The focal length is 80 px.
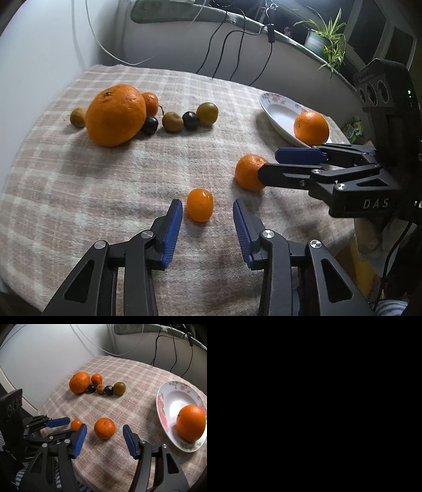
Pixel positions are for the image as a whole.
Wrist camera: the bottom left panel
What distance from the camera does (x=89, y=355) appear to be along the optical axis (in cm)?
39.0

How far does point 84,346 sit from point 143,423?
44.7cm

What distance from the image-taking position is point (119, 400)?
0.644 feet

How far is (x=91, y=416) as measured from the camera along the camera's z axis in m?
0.19

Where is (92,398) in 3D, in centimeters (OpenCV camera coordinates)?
(-3.1, -2.1, 22.0)

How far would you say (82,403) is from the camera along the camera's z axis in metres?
0.22

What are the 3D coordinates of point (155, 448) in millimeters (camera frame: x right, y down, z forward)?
(56, 47, 64)

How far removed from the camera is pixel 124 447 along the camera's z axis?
5.08 inches

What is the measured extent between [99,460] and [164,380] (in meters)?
0.28

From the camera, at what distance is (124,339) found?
35.7 centimetres

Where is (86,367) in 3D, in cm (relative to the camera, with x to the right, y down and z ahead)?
(-9.0, -19.4, 36.1)

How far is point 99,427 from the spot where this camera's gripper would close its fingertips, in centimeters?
1.0

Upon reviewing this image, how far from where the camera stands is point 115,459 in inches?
4.71

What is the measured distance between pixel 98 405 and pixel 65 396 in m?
0.14

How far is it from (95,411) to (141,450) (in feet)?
0.47

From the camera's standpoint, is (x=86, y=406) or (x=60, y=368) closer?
(x=86, y=406)

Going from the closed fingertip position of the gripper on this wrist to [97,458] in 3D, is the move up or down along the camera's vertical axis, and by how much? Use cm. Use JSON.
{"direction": "down", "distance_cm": 6.3}

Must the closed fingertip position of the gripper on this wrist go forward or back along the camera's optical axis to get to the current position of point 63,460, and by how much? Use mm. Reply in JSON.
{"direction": "back", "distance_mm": 80}

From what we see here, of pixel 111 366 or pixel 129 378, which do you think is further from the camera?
pixel 111 366

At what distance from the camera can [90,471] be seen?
0.11 metres

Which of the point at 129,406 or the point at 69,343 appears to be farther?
the point at 69,343

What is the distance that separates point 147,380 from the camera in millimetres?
213

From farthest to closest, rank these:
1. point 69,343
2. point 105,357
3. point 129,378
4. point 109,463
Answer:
point 105,357 > point 69,343 > point 129,378 > point 109,463

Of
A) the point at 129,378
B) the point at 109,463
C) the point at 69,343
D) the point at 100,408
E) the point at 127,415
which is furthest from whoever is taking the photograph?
the point at 69,343

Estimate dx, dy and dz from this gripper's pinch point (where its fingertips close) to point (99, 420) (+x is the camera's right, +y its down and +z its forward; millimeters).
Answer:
(-9, -10, 13)

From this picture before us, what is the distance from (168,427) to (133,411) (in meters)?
0.09

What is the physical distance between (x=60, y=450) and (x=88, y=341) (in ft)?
1.60
